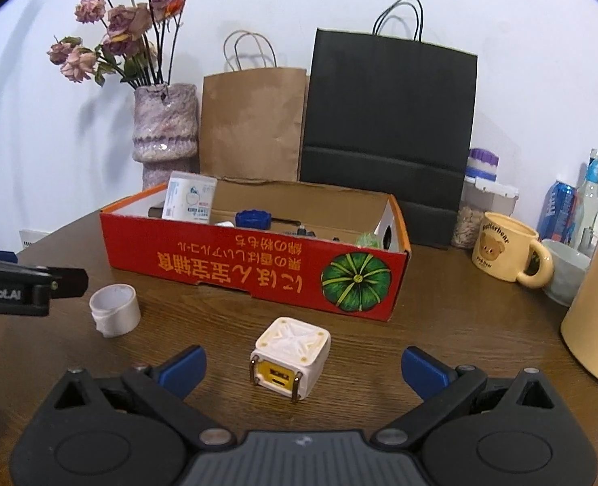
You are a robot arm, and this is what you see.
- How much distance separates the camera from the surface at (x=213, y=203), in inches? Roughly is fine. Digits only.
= 20
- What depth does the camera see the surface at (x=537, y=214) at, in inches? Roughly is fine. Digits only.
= 19
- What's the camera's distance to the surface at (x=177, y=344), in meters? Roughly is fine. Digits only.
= 0.21
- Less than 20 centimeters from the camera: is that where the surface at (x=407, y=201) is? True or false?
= False
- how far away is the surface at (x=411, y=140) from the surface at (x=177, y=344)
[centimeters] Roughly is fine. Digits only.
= 40
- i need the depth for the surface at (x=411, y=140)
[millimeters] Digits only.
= 409
